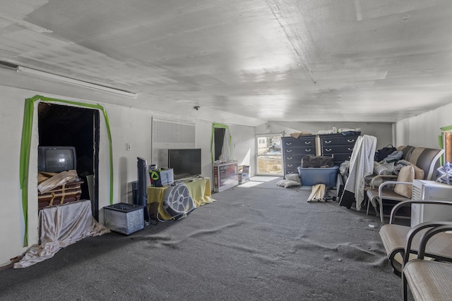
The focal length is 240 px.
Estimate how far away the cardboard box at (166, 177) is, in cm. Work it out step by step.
Endpoints: (166, 168), (166, 185)
True size ≈ 30.5 cm
Apparent size = 185 - 168 = 17 px
Depth = focal length * true size / apparent size = 240 * 30.5 / 17 = 430.6 cm
